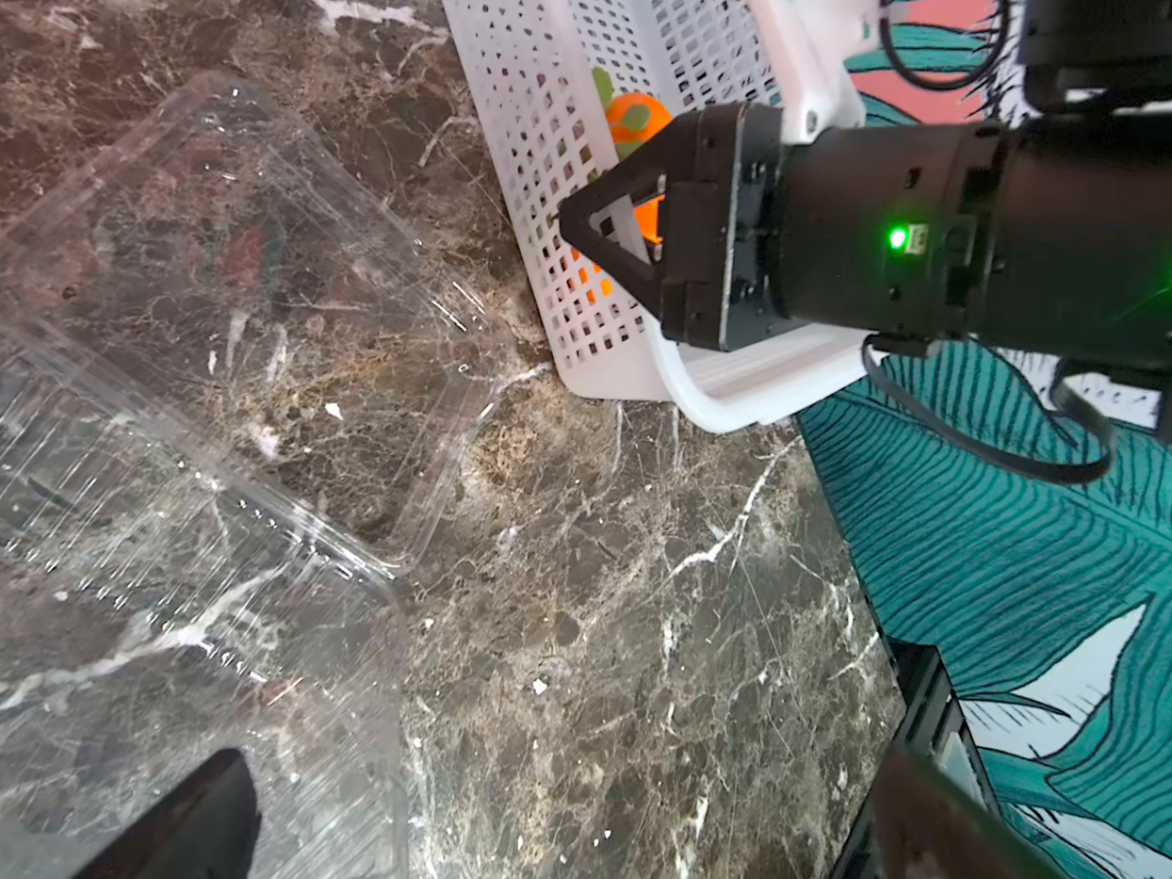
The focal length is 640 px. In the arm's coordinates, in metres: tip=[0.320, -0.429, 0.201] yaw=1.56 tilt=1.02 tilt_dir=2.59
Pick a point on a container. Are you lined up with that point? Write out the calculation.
Container: pixel (212, 254)
Going straight down, the gripper lands at: (231, 716)
Error right in the picture: about -0.035 m
Error up in the picture: about 0.163 m
Picture right, in the arm's axes = (cos(yaw), sin(yaw)) = (cos(1.56), sin(1.56)) = (0.011, 1.000)
Picture up, in the arm's axes = (-sin(yaw), cos(yaw)) = (-1.000, 0.011)
Move = error right * picture right + error up * picture up = -0.035 * (0.011, 1.000) + 0.163 * (-1.000, 0.011) = (-0.163, -0.033) m
New position = tip + move = (0.320, -0.429) + (-0.163, -0.033) = (0.157, -0.462) m
Distance to move = sqrt((-0.163)^2 + (-0.033)^2) = 0.166 m
Lined up (within 0.02 m)? 0.166 >= 0.02, so no
